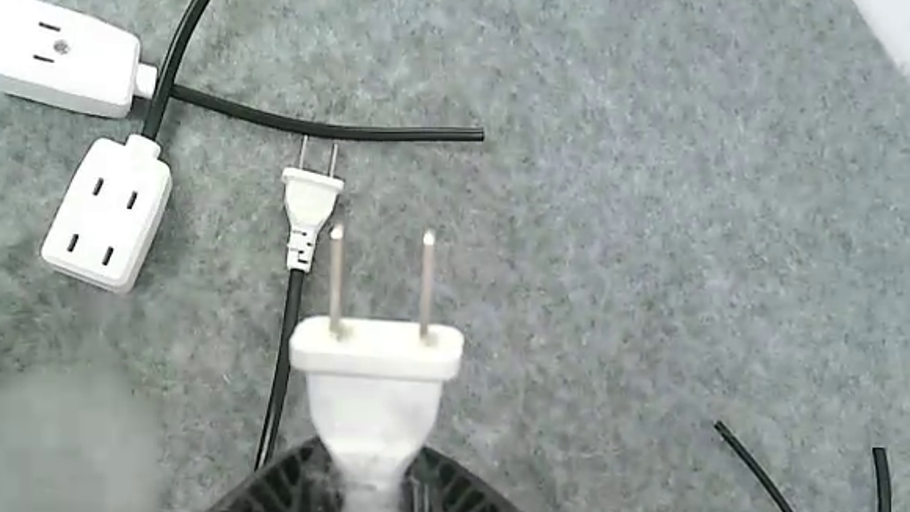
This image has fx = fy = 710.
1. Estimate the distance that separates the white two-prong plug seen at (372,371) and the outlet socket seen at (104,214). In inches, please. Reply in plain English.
Around 6.9 inches, point to point.
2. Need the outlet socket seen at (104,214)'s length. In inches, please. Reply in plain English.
around 2.2 inches
